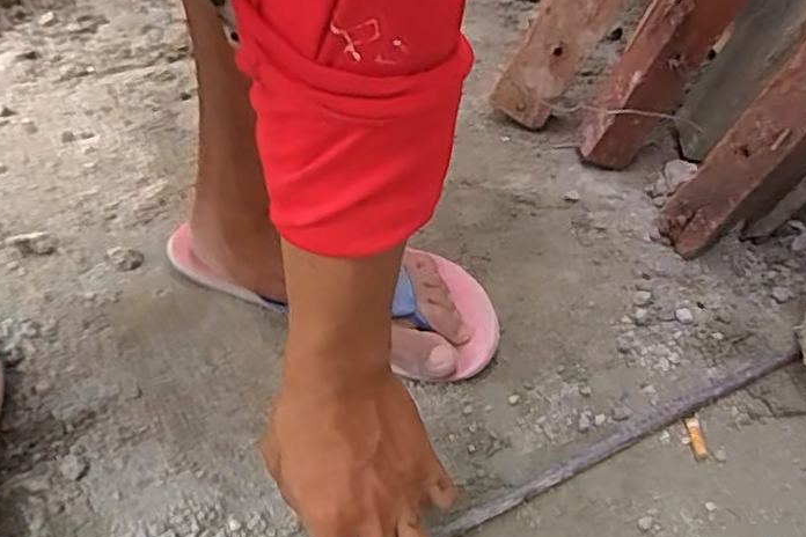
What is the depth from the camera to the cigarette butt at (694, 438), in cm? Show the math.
Opposite edges: (689, 417), (704, 459)
True span parallel to the image plane ≈ 3.1 cm
Span in the image = √((704 − 689)² + (459 − 417)²) = 45 px
Focal length ≈ 700 px
Depth = focal length × true span / span in the image = 700 × 3.1 / 45 = 48.2 cm
